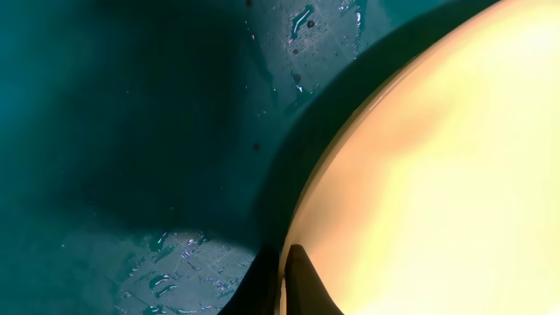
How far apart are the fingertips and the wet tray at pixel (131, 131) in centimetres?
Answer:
Roughly 6.0 centimetres.
